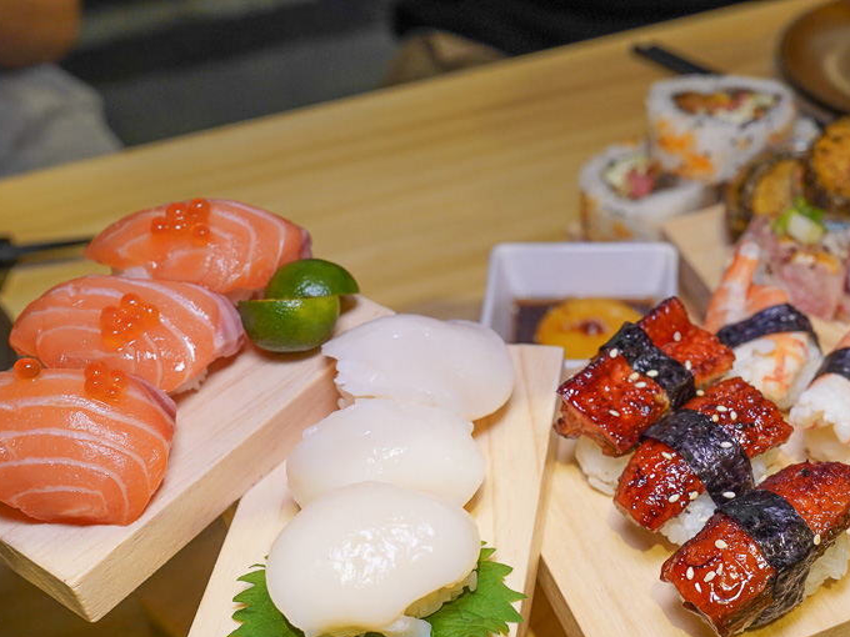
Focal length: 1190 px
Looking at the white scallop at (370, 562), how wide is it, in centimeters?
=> Just about 4.1 cm.
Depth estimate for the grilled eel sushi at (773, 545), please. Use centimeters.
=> Somewhere near 33.0 cm.
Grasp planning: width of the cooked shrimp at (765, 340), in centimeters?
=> Looks like 2.7 cm.
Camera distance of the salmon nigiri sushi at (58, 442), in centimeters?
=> Depth: 33.6 cm.
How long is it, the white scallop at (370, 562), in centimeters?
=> Roughly 5.8 cm at its longest.
